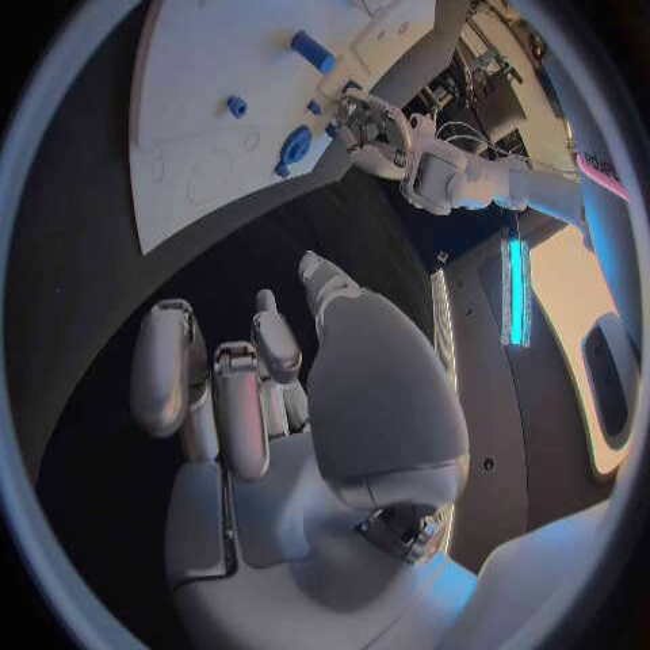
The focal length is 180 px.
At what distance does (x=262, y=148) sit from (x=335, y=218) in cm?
114.1

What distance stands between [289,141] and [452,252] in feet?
10.387

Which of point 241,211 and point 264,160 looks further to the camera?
point 241,211

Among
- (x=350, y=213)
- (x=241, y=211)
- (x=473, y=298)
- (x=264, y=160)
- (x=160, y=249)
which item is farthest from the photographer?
(x=473, y=298)

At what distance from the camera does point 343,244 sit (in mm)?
1223

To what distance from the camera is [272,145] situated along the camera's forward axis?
20.6cm

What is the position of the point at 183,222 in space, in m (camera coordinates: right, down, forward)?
(-0.166, -0.100, 0.173)

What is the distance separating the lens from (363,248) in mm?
1401

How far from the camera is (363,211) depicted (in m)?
1.603

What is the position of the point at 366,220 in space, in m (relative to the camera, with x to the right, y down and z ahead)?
(0.437, -0.793, 1.591)

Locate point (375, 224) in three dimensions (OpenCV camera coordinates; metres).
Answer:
(0.573, -0.830, 1.726)

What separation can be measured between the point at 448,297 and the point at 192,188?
283.3 centimetres

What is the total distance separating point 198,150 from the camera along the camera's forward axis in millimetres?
119

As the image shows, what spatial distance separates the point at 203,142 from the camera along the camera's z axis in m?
0.117

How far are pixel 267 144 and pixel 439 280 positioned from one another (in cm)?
296.7

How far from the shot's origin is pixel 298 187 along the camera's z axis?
17.37 inches

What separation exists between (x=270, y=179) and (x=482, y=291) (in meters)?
2.632

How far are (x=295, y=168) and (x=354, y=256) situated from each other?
1.006 m

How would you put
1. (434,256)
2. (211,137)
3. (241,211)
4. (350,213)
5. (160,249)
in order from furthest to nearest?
(434,256), (350,213), (241,211), (160,249), (211,137)

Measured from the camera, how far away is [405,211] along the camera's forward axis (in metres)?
2.385

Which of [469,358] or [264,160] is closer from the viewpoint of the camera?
[264,160]

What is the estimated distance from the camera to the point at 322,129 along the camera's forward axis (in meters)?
0.265

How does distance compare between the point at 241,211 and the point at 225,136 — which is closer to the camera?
the point at 225,136
